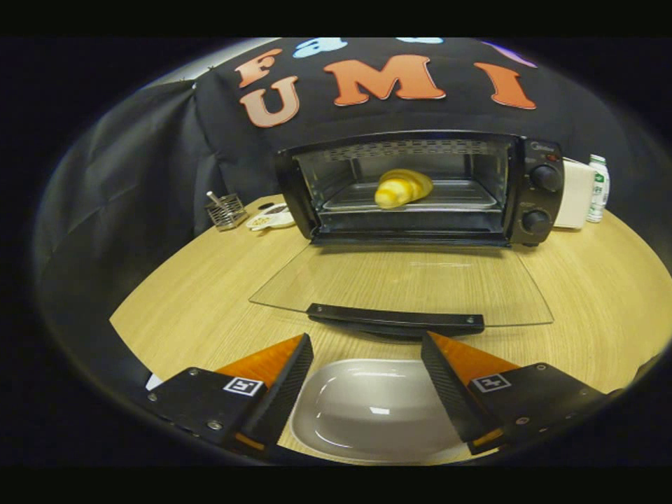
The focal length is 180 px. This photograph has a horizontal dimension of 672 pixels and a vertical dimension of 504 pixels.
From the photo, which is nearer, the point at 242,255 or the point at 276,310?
the point at 276,310

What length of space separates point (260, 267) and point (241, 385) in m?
0.304

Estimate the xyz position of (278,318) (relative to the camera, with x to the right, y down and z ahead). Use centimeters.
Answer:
(-8.1, 9.3, 23.1)

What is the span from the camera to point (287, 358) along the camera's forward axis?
95 mm

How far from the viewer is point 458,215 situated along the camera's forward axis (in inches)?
9.02

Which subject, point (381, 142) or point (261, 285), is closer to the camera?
point (381, 142)

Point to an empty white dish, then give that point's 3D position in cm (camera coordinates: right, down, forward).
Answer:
[369,406], at (3.7, 14.7, 11.8)

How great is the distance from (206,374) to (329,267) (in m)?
0.253

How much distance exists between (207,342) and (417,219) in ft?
1.312

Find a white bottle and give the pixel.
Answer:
(598, 187)

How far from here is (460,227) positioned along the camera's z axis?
0.238m

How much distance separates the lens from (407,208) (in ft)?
0.857

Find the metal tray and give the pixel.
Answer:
(458,199)

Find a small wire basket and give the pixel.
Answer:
(226,210)

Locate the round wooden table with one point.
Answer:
(612,294)

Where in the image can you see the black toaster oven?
(535, 196)

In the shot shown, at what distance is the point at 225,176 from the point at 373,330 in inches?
47.27

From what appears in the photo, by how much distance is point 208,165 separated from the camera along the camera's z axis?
2.547 feet

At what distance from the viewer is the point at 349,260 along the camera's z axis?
0.302m

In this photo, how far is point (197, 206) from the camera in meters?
0.780

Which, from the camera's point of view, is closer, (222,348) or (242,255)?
(222,348)

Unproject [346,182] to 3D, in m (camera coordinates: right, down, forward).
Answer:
(0.028, -0.167, 0.398)

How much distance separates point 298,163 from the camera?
25.6 cm
